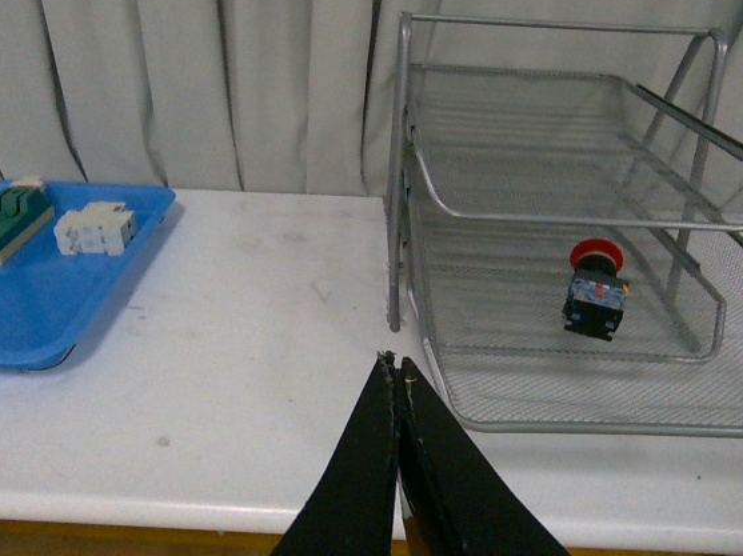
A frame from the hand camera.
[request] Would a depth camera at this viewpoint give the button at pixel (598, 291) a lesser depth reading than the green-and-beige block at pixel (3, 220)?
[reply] yes
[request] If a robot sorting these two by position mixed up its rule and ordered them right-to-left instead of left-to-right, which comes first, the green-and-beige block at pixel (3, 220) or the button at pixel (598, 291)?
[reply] the button
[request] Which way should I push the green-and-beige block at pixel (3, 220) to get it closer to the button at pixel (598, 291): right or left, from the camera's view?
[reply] right
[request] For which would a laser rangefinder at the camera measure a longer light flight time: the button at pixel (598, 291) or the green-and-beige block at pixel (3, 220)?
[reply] the green-and-beige block
